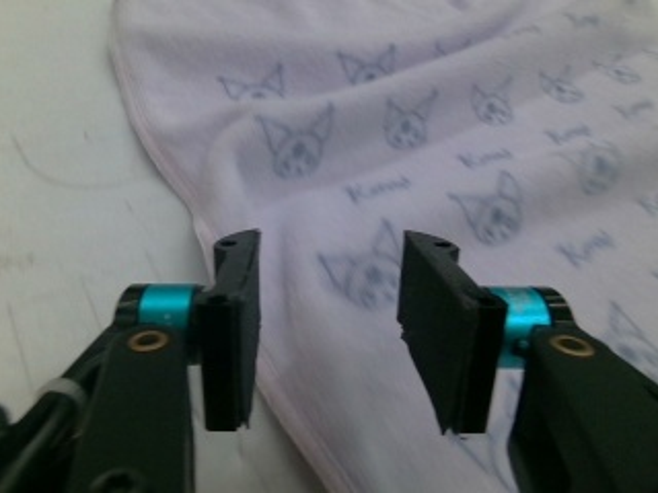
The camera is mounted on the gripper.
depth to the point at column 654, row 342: 158mm
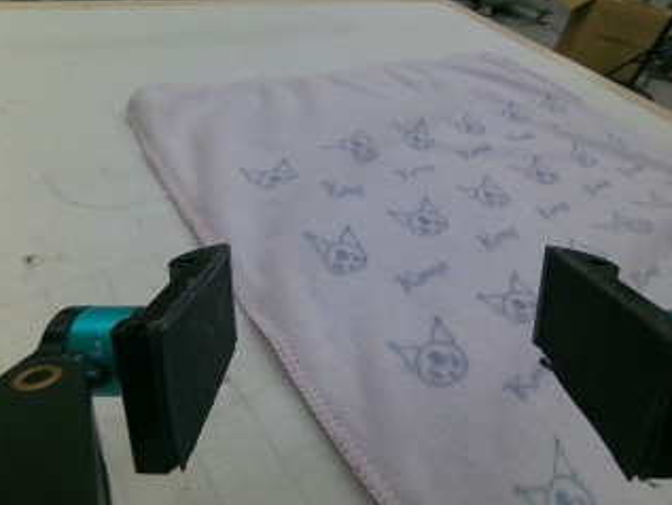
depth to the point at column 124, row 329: 68mm
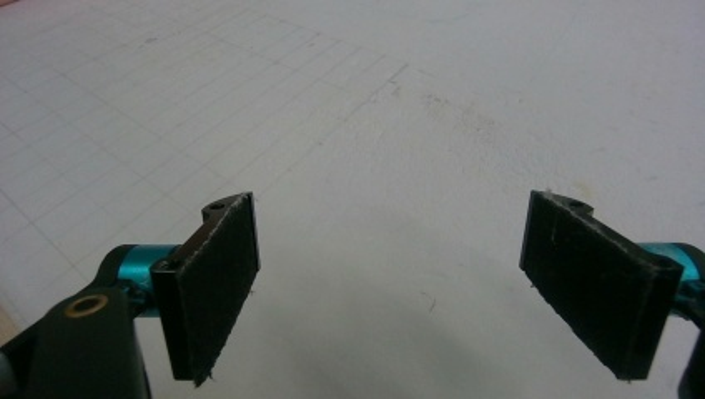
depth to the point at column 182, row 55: 263mm
